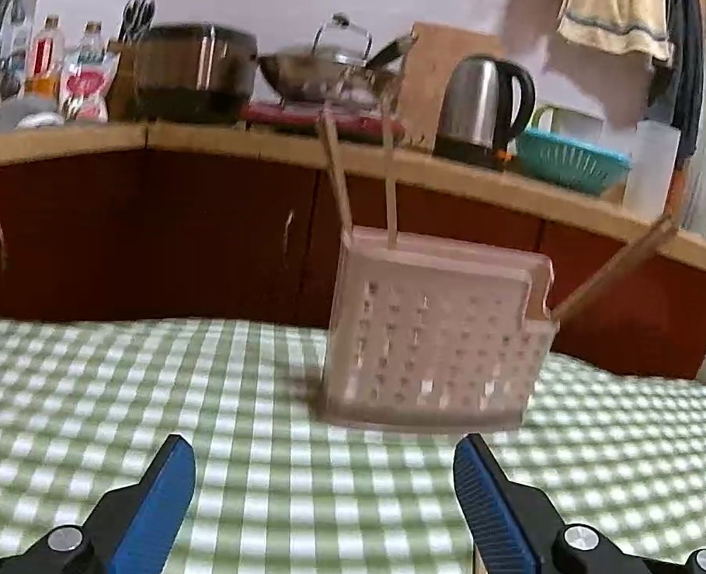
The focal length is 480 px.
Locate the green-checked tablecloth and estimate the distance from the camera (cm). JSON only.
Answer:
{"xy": [295, 568], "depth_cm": 23.2}

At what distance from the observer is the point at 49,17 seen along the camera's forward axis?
0.87 metres

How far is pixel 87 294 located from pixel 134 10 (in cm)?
75.2

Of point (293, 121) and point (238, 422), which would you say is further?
point (293, 121)

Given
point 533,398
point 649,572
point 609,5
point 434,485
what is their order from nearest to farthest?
point 649,572, point 434,485, point 533,398, point 609,5

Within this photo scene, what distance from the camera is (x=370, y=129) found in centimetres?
87.8

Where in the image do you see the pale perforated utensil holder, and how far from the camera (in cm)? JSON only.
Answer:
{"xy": [435, 343], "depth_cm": 35.0}

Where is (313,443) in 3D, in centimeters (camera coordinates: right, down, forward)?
(-2.9, 11.8, 34.6)

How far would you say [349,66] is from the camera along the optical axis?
2.820ft

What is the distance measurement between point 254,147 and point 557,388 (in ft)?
1.95

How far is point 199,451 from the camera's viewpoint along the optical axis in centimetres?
31.2

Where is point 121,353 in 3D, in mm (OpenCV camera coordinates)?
(-218, 60, 411)

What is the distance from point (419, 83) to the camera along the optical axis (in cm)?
116.4

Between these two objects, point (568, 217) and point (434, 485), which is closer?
point (434, 485)

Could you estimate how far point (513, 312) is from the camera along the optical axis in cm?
35.0

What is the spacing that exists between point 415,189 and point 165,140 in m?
0.46

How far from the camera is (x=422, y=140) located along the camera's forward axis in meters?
1.18

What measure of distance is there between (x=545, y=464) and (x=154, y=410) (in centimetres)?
32.4

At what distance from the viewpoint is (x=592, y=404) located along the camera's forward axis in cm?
46.9
